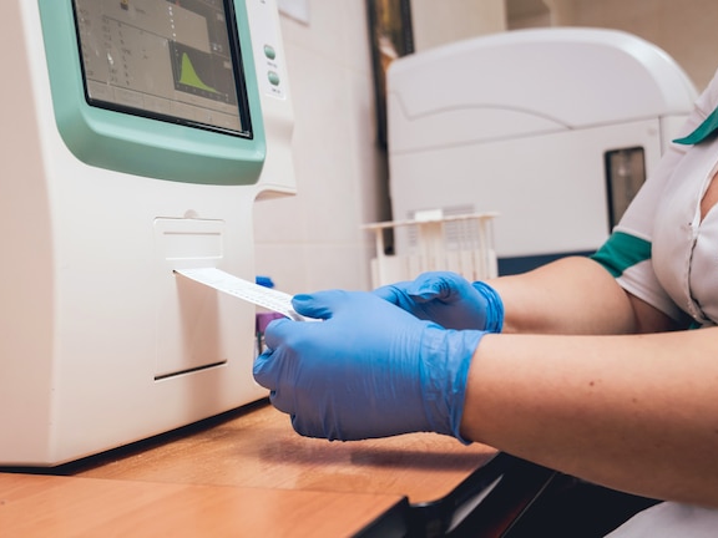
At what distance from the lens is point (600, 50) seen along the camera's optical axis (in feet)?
4.52

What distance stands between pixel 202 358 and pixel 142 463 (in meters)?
0.14

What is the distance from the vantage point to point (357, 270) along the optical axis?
1.67m

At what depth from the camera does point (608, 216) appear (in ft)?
4.61

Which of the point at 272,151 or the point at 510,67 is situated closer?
the point at 272,151

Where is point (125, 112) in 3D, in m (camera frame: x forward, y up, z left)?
(0.63, 0.15, 0.22)

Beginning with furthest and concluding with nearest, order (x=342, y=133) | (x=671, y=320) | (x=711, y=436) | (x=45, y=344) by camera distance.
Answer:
(x=342, y=133)
(x=671, y=320)
(x=45, y=344)
(x=711, y=436)

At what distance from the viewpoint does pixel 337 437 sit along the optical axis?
58 centimetres

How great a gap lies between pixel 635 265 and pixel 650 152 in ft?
1.53

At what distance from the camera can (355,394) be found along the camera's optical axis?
0.55 metres

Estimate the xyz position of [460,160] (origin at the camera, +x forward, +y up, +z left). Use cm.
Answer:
(154, 25, -23)

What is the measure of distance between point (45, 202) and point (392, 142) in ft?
3.80

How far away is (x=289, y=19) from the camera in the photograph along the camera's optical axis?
1400 millimetres

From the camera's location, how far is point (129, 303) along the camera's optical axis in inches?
24.8

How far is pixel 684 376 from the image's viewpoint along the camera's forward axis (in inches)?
18.8

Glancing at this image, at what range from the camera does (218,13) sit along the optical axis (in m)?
0.78

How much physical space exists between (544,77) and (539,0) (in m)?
2.11

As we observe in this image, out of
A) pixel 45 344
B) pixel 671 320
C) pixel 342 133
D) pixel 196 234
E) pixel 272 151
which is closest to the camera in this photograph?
pixel 45 344

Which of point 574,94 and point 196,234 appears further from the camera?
point 574,94

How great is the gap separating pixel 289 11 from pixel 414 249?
549mm

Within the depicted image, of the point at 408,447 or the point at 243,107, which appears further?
the point at 243,107

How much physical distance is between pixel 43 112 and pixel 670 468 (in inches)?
21.9

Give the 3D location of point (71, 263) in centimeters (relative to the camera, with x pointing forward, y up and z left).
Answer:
(57, 0, 24)
